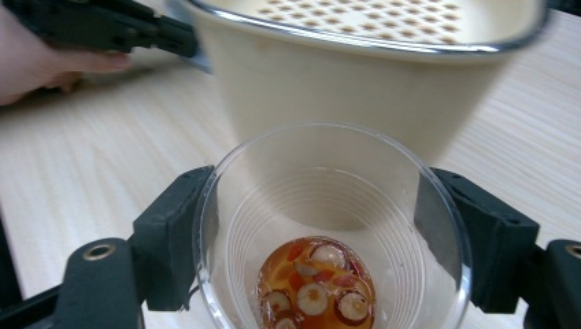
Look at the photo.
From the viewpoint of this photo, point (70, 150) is 237 mm away.
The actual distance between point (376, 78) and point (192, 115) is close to 195 mm.
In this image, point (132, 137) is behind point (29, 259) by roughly 64 mm.
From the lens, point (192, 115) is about 260 mm away.
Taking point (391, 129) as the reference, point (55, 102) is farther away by 153 mm.
